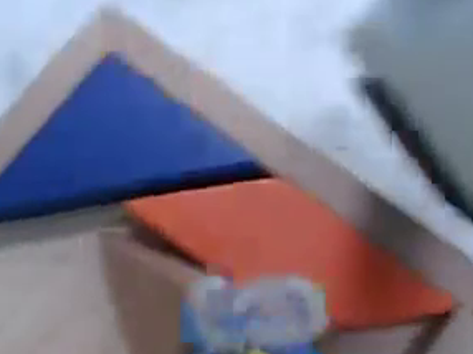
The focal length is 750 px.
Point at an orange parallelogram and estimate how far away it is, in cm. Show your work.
Location: (286, 245)
Endpoints: (175, 192), (439, 315)
Size in the image = √((439 - 175)² + (315 - 192)²) = 291 px
Real size ≈ 6.3 cm
Distance from the camera = focal length × real size / size in the image = 750 × 6.3 / 291 = 16.2 cm
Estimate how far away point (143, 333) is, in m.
0.16
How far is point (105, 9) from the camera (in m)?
0.18
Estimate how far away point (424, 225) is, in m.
0.16
